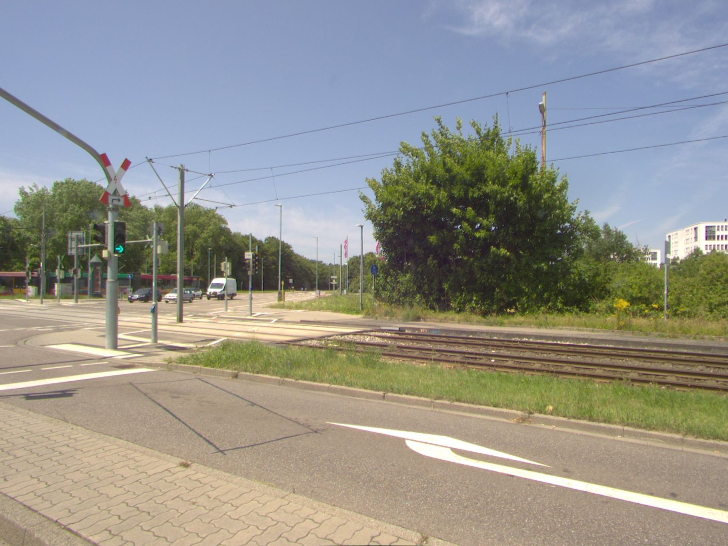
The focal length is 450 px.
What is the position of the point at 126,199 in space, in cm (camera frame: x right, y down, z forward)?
(-618, -184, 1184)

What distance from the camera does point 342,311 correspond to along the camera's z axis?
2893 centimetres

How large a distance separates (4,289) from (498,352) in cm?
6877

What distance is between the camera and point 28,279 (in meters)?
48.7

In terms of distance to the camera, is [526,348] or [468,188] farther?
[468,188]

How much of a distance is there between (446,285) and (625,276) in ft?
30.0

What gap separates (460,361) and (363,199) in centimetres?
1819

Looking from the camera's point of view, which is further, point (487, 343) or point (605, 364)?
point (487, 343)

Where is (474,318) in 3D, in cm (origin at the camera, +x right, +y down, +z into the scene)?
(578, 230, 2312)

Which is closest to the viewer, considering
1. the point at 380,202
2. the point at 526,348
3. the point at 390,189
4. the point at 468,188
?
the point at 526,348

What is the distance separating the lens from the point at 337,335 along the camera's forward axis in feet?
52.2

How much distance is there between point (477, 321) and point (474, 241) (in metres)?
4.02

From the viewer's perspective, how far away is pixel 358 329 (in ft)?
60.5

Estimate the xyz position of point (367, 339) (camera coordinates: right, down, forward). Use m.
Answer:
(0.14, 2.18, 15.26)

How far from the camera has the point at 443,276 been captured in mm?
25074

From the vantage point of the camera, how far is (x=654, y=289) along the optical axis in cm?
1981

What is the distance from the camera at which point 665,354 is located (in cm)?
1217

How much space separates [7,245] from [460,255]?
252ft

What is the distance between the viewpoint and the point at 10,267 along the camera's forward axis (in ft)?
242

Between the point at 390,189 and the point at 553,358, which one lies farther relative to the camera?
the point at 390,189

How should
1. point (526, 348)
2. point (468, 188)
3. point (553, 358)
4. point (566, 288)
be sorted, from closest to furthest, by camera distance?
point (553, 358) → point (526, 348) → point (566, 288) → point (468, 188)

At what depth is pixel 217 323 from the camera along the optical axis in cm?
2058

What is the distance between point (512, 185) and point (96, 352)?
17960mm
